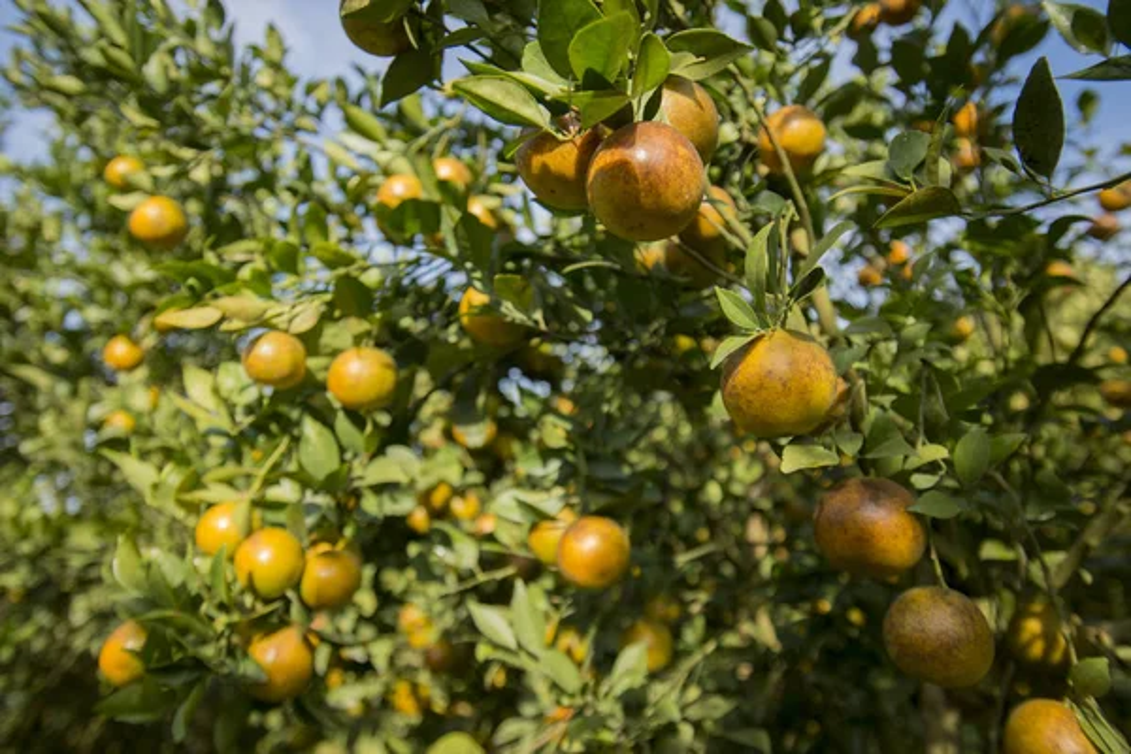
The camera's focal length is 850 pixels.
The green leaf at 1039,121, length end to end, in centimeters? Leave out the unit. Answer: 6.6
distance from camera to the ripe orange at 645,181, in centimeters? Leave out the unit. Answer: 44.0
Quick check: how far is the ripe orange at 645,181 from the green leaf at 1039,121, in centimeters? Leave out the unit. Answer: 24.1
